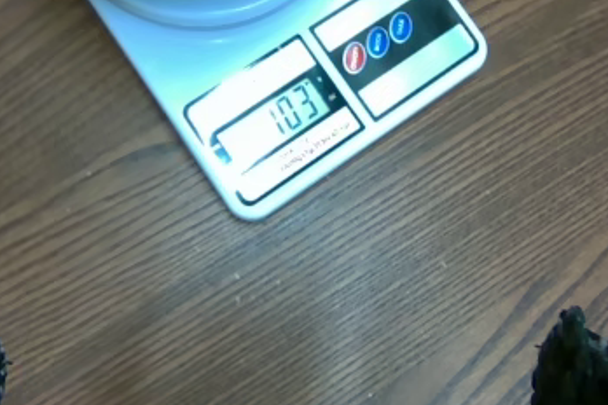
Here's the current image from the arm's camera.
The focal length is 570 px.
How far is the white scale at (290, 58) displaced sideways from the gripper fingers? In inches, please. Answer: 0.2 to the right
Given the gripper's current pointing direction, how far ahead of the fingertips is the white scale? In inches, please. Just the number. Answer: 7.6
